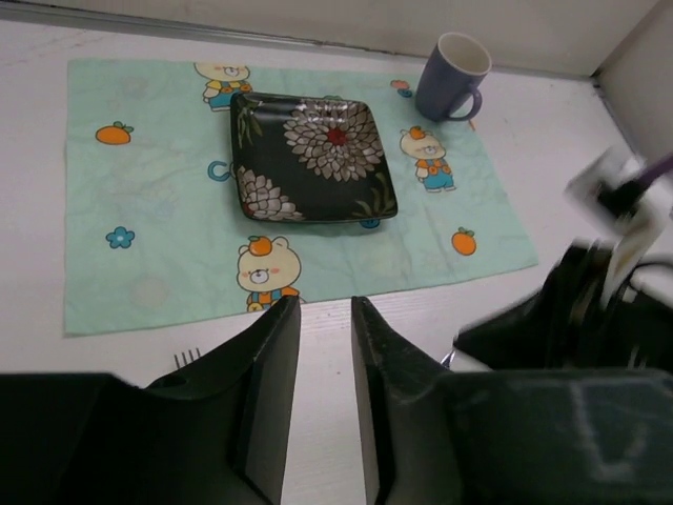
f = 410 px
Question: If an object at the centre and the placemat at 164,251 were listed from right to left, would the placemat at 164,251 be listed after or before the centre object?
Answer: after

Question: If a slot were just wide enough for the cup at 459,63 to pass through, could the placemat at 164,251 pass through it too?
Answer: no

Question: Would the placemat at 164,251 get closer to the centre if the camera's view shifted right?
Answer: no

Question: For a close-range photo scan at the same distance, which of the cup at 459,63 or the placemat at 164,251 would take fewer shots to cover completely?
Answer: the cup

